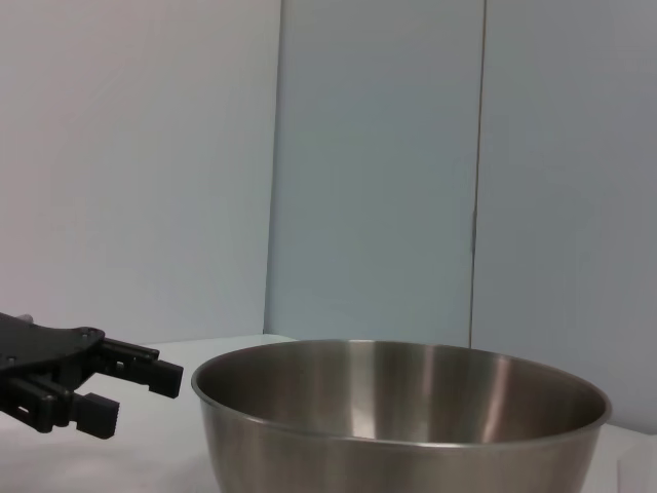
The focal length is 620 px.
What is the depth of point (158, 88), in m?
0.879
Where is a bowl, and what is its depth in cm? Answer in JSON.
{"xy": [400, 452], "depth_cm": 24.7}
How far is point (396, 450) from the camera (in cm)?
24.7
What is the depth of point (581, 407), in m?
0.340
